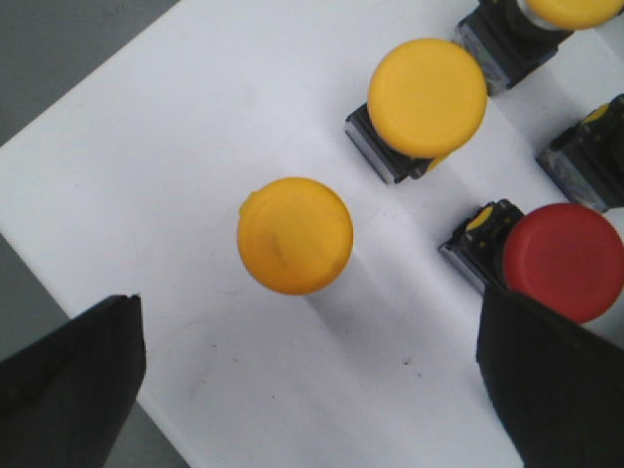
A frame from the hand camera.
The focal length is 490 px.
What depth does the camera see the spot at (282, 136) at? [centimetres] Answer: approximately 23.0 cm
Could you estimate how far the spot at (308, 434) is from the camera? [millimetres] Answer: approximately 229 mm
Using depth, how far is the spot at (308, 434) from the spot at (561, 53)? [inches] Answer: approximately 8.5 in
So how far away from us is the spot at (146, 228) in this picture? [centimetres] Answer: approximately 22.8 cm
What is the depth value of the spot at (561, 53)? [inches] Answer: approximately 9.1 in
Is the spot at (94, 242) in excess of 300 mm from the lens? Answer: no
